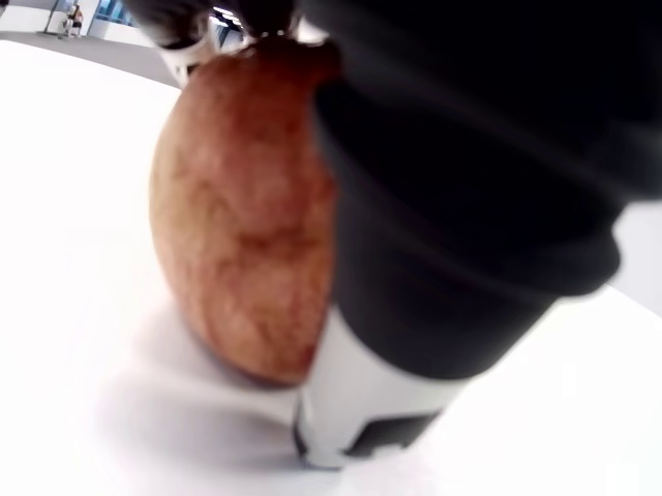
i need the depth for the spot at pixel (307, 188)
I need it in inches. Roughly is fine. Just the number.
4
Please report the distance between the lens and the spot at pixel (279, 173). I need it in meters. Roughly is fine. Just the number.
0.09
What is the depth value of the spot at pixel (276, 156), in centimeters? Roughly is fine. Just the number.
9
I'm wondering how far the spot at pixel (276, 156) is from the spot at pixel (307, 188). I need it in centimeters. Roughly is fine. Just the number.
1
